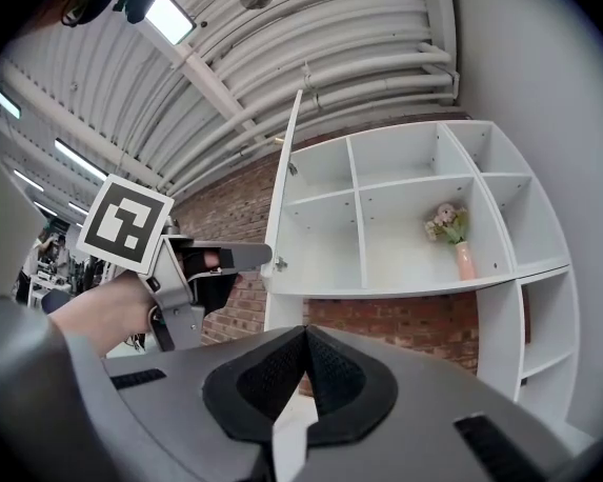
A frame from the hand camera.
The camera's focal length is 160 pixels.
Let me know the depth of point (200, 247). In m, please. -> ~0.132 meters.
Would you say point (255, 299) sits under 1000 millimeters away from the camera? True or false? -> True.
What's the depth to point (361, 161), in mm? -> ~707 millimeters.
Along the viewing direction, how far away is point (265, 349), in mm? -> ~72 millimeters.
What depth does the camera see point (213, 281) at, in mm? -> ~161 millimeters.
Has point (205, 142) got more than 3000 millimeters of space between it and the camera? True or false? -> False.
